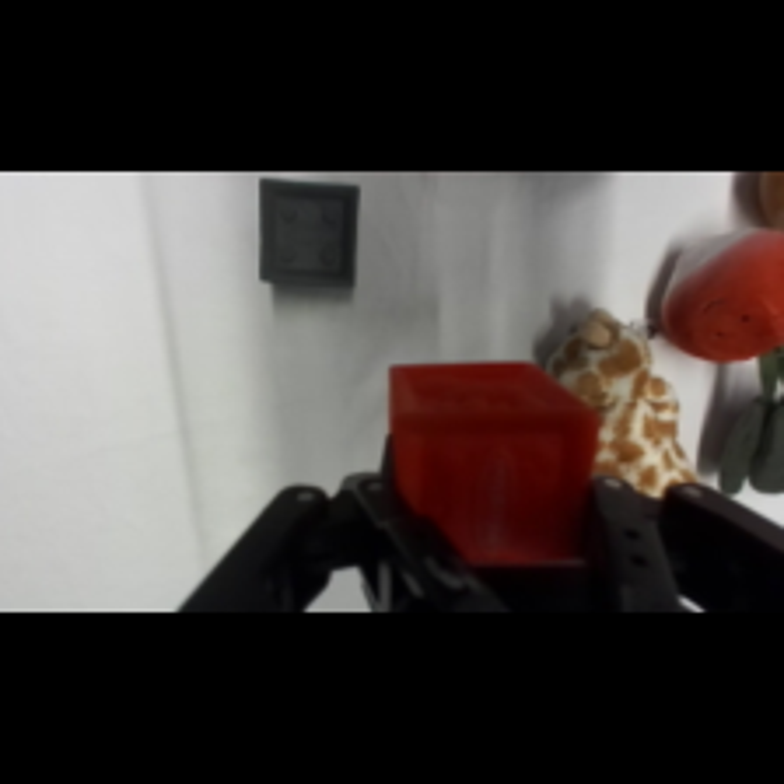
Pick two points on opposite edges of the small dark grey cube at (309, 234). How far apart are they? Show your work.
Real span: about 5.4 cm
Opposite edges: (260, 234), (355, 234)
Span in the image = 355 - 260 = 95 px
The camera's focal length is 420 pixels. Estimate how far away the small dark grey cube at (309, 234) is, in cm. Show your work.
Depth = focal length * real span / span in the image = 420 * 5.4 / 95 = 23.9 cm
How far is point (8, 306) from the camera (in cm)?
28.7
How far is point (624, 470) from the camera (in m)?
0.284
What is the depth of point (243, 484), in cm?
32.8
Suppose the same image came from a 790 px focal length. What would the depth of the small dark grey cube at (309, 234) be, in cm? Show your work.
Depth = focal length * real span / span in the image = 790 * 5.4 / 95 = 44.9 cm
